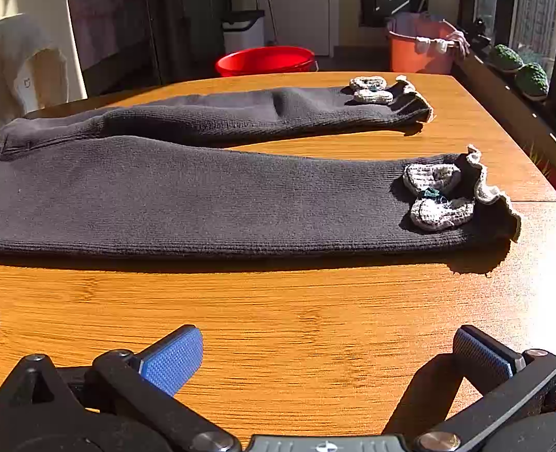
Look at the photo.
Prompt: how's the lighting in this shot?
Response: Strong sunlight comes in from the right side, leaving hard shadows and a bright glare patch on the table.

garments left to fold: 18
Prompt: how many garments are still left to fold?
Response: There are 18 garments left to fold.

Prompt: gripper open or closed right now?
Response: Open, fingers wide apart.

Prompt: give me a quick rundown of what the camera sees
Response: A dark grey knitted garment with two long legs lies across a wooden table, with ruffled cuffs and pale bows at the ends. Behind the table there's a red basin, a pinkish-orange bucket and a white and dark bin. Two gripper fingers with blue pads show at the bottom of the frame.

Prompt: Pick the nearer of the pale crocheted bow at x=436, y=197 and the point at x=418, y=42.
Response: the pale crocheted bow

Prompt: The spot at pixel x=213, y=13 is how far from the camera, in mm? Roughly is fine. Say it as you would aloud.
Response: two thousand ninety-seven millimetres

